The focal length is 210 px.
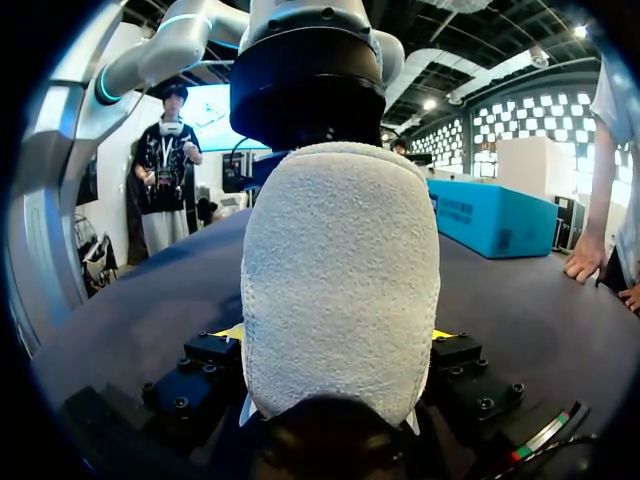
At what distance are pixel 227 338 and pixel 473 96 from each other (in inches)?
281.73

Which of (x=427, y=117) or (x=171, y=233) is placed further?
(x=427, y=117)

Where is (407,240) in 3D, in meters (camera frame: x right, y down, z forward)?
(0.022, -0.002, 0.061)

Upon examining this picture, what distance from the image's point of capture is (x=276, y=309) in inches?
2.29

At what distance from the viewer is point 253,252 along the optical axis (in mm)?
64

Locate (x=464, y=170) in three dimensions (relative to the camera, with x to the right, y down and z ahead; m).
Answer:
(4.031, -2.328, 5.301)

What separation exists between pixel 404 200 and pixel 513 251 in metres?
0.440

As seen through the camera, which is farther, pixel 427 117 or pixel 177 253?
pixel 427 117

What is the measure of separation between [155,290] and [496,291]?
437mm

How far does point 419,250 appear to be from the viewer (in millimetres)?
62

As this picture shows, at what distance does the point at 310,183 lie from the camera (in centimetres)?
6.2

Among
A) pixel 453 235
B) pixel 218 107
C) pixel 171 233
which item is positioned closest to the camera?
pixel 453 235

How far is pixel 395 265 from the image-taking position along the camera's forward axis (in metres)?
0.060

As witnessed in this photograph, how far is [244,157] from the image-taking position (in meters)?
3.941

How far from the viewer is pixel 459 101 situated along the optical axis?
4248 millimetres

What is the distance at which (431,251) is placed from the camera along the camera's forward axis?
2.51 inches

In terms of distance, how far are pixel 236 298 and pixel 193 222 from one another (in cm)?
297.4

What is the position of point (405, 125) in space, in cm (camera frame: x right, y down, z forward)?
(249.7, -420.3, 618.8)

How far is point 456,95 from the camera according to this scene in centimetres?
411.8

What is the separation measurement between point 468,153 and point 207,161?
6967 millimetres

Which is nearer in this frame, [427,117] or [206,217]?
[206,217]

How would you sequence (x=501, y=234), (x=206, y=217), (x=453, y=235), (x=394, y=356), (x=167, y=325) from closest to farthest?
(x=394, y=356) < (x=167, y=325) < (x=501, y=234) < (x=453, y=235) < (x=206, y=217)
